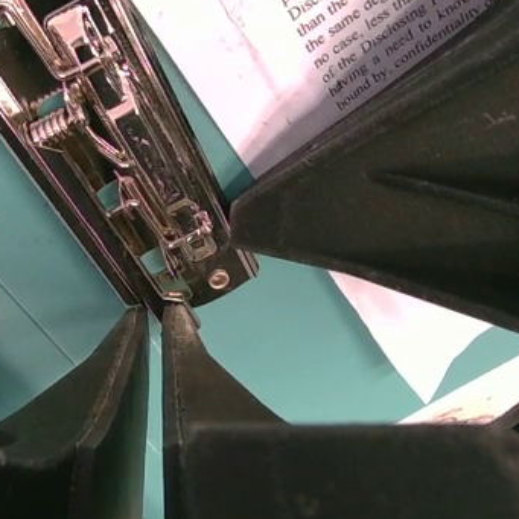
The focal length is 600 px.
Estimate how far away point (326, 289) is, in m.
0.175
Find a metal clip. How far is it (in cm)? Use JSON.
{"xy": [32, 25], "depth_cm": 11.1}
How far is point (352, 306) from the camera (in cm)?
18.1
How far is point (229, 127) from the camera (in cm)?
13.8
